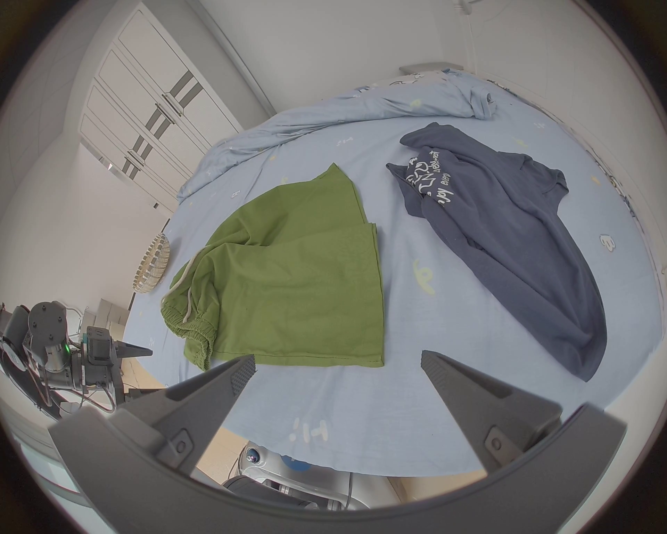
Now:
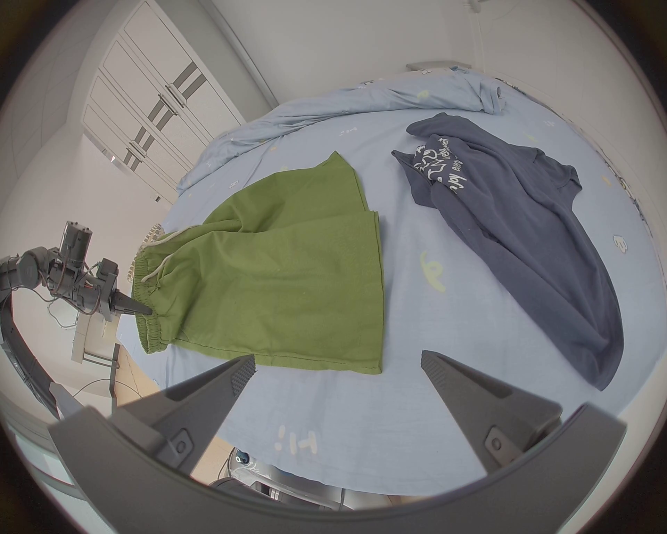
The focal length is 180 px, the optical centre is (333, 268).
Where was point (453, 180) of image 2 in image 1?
[441, 194]
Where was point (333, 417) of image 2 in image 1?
[342, 406]
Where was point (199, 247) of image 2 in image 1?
[214, 259]
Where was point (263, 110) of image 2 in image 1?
[260, 118]
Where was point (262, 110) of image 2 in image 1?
[259, 117]
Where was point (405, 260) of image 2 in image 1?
[400, 268]
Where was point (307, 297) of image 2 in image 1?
[315, 302]
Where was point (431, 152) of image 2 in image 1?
[423, 165]
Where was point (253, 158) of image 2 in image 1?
[253, 168]
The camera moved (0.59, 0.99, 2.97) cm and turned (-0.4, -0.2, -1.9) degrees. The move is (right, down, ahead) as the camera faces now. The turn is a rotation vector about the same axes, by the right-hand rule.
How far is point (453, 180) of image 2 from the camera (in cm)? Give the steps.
In image 1: (441, 194)
Lens distortion: too large to triangulate
Depth ≈ 17.1 cm
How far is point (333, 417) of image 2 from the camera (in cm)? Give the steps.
In image 1: (342, 406)
Lens distortion: too large to triangulate
Depth ≈ 14.9 cm
